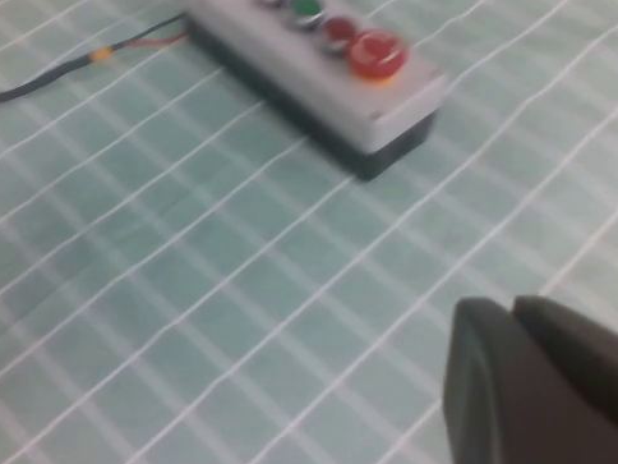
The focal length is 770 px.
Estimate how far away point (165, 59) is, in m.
0.623
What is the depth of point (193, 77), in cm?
61.0
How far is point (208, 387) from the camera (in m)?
0.463
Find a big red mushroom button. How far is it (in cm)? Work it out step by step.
Pixel: (377, 51)
Endpoints: (352, 39), (398, 70)
Size in the image = √((398 - 352)² + (70 - 39)²) = 55 px
Physical size ≈ 3.6 cm
Distance from the camera = focal length · physical size / size in the image = 770 · 3.6 / 55 = 50.4 cm
